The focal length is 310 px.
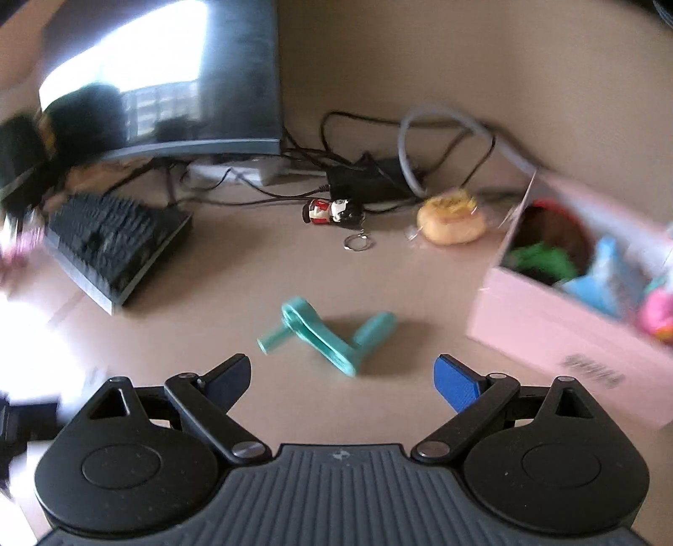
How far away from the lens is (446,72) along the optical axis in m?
0.28

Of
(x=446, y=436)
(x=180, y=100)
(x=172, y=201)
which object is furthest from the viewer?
(x=172, y=201)

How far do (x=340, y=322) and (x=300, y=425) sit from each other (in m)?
0.09

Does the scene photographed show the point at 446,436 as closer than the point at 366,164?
Yes

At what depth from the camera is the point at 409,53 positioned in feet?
0.91

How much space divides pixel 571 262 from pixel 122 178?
2.358 feet

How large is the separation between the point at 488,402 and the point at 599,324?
0.14m

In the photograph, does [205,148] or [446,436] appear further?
[205,148]

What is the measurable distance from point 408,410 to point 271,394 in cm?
8.8

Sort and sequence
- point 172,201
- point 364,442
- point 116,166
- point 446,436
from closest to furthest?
1. point 446,436
2. point 364,442
3. point 172,201
4. point 116,166

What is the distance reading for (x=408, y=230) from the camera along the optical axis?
1.023 ft

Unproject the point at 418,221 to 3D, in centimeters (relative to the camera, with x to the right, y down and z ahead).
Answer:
(7.9, -6.8, 32.1)

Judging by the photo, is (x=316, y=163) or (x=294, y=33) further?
(x=316, y=163)

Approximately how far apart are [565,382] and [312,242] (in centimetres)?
26.5

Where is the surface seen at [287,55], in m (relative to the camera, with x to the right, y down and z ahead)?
(-0.073, -0.307, 0.335)

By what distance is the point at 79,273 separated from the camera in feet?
0.93

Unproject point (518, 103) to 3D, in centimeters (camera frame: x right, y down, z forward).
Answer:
(19.0, -19.8, 26.1)

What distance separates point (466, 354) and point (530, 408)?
0.433ft

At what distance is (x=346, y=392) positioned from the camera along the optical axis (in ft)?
0.64

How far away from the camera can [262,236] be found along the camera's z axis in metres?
0.33

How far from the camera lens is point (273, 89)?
0.24m

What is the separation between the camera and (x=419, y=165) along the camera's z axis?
0.37 metres

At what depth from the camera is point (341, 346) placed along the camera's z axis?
0.664 feet
